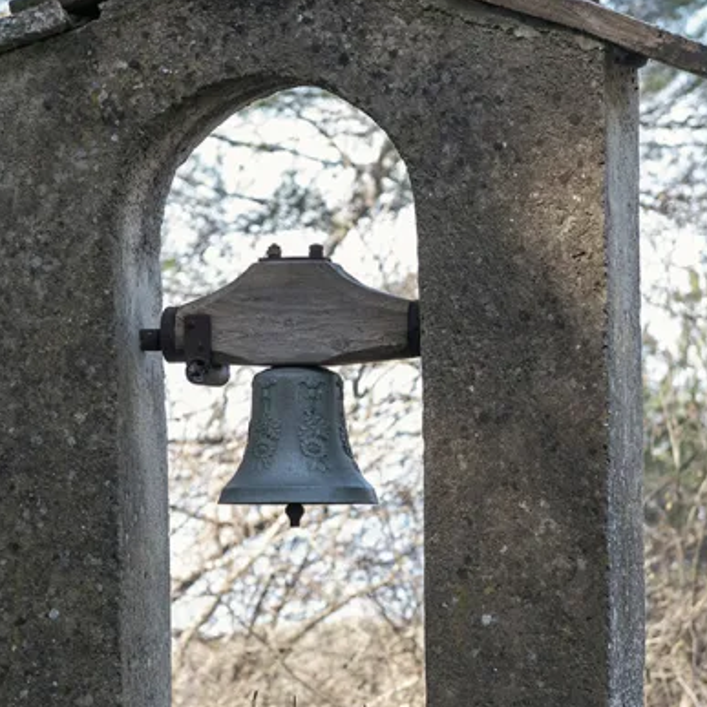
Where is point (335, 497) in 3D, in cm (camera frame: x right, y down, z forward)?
(-3, 26, 750)

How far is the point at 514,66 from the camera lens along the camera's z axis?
6.93 meters

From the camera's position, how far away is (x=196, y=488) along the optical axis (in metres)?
20.1

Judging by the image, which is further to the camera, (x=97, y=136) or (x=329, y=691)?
(x=329, y=691)

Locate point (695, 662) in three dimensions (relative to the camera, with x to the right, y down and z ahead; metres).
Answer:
(1.67, 1.50, 20.17)

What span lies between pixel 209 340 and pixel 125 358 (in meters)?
0.21

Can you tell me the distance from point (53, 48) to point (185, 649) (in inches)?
479

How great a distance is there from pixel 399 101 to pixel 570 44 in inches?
12.0

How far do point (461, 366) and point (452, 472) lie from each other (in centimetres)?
18

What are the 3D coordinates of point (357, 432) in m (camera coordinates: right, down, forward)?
(0.02, 0.38, 19.83)

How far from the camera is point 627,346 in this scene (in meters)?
7.11

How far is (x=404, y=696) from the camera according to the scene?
63.9 feet

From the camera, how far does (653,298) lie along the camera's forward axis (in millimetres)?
23809

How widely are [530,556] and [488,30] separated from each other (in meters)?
0.89

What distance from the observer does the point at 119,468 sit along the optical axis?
713cm

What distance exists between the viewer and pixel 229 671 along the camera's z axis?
65.9 feet

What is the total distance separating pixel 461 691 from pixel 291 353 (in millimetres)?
876

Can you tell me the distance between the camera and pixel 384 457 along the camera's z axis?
19833mm

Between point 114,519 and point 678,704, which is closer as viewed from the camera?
point 114,519

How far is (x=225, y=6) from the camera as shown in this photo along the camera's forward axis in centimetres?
716
